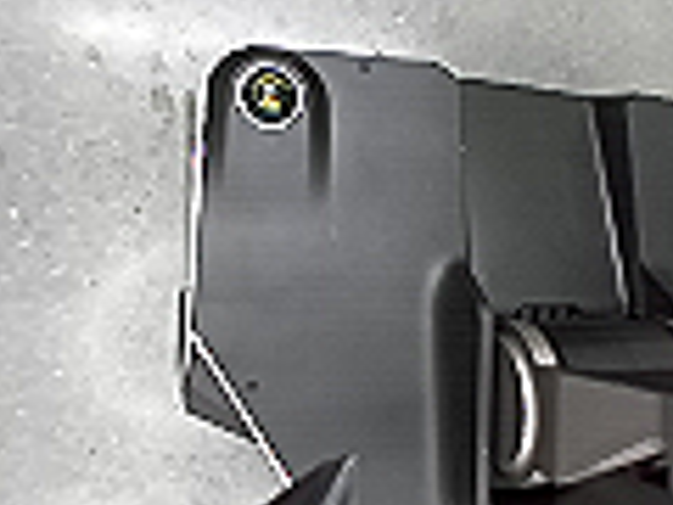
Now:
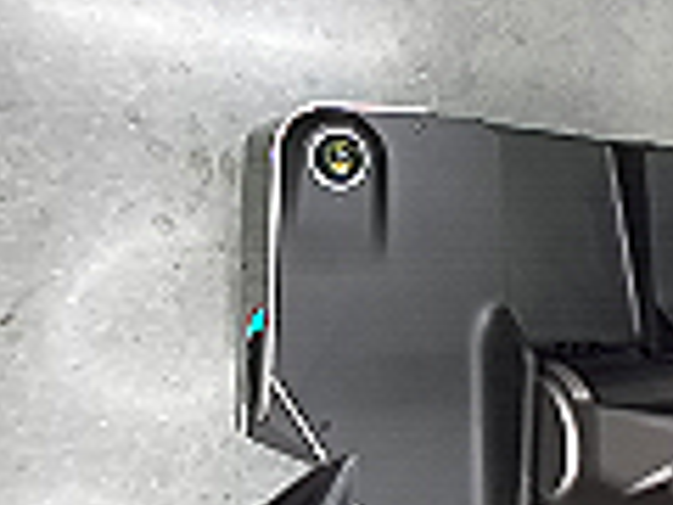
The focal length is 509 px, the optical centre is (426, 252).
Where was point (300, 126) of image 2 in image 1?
[227, 64]
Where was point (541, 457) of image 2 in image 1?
[500, 424]
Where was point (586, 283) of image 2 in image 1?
[561, 243]
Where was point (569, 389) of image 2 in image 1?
[530, 351]
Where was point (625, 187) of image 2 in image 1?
[607, 142]
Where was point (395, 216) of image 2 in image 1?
[336, 160]
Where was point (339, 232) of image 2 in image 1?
[272, 177]
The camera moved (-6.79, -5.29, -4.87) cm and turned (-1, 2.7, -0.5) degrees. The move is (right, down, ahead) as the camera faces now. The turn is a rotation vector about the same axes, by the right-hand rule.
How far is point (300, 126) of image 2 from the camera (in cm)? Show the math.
Match in image 1: (227, 64)
Lens distortion: small
With the camera's turn undone = (227, 64) rotated by (1, -2.7, 0.5) degrees = (199, 48)
Disparity in x = 199 − 300 = -101 px
Pixels from centre = 199 − 426 = -227 px
Depth = (focal length × move right − pixels from centre × move ahead) / disparity = (509 × (-6.79) − (-227) × (-4.87)) / (-101) = (-3456.11 − 1105.49) / (-101) = -4561.6 / (-101) = 45.2 cm
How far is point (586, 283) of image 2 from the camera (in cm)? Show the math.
Match in image 1: (561, 243)
Lens distortion: small
With the camera's turn undone = (561, 243) rotated by (1, -2.7, 0.5) degrees = (536, 235)
Disparity in x = 536 − 586 = -50 px
Pixels from centre = 536 − 426 = 110 px
Depth = (focal length × move right − pixels from centre × move ahead) / disparity = (509 × (-6.79) − 110 × (-4.87)) / (-50) = (-3456.11 − (-535.7)) / (-50) = -2920.41 / (-50) = 58.4 cm
